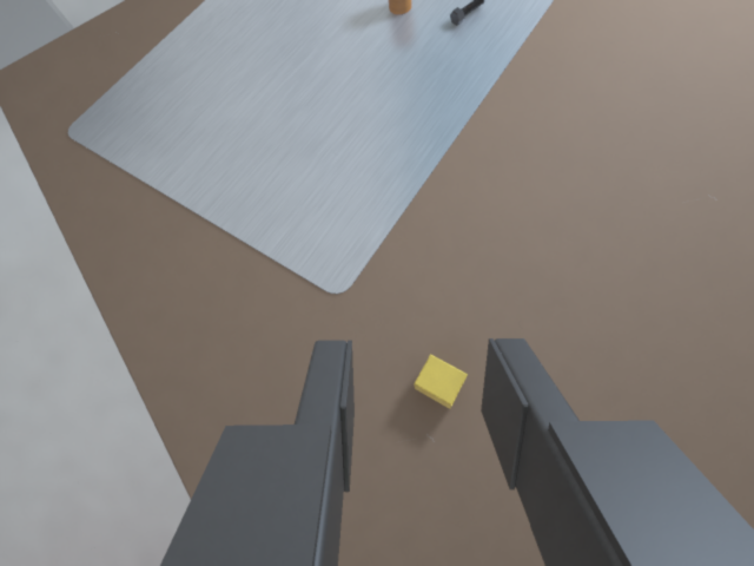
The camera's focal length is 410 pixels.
From the end effector fingertips to the bolt at (x=462, y=13) it is 0.414 m.
In the gripper's forward direction, the gap from the tips to the block at (x=440, y=381) measures 0.127 m.
The surface at (x=504, y=136) lies ahead of the gripper tips, along the gripper axis, by 0.282 m.
Depth aside, aligning with the block at (x=440, y=381) needs a move of 0.030 m to the right and 0.093 m down.
